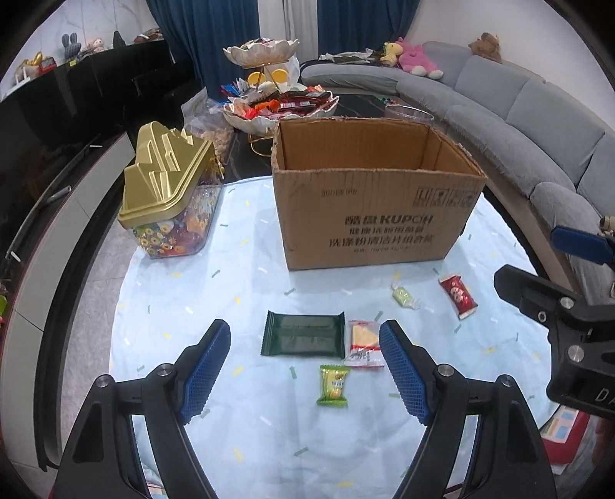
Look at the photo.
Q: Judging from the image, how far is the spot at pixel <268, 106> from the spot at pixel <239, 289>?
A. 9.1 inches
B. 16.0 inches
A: B
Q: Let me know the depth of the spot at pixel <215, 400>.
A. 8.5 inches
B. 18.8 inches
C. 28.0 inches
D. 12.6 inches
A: A
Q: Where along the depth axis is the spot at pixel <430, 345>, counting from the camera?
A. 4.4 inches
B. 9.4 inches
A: B
